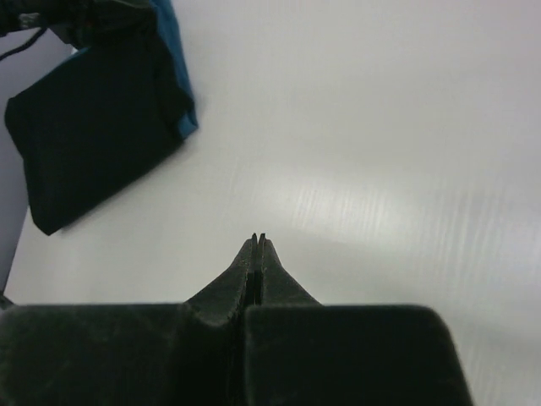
<question>Range to the spot at pixel (165, 283)? Give it in cm.</question>
<answer>It's 37.6cm away.</answer>
<question>For the spot at pixel (280, 164) and the spot at pixel (379, 251), whose distance to the camera is larger?</question>
<answer>I think the spot at pixel (280, 164).</answer>
<question>Could you estimate how far the spot at pixel (221, 224) is from the camera? Give it in cm.</question>
<answer>Roughly 35.0cm from the viewpoint.</answer>
<question>Tell me whether the spot at pixel (434, 61) is closer to the camera than the spot at pixel (9, 225). True or false?</question>
<answer>True</answer>
<question>What is the true 3D distance from the spot at pixel (379, 251) to the spot at pixel (296, 194)? Give it in cm.</question>
<answer>I'd say 9.2cm.</answer>
<question>Work out how far the spot at pixel (296, 194) is from the camera's viewpoint. Give it in cm.</question>
<answer>31.4cm.</answer>
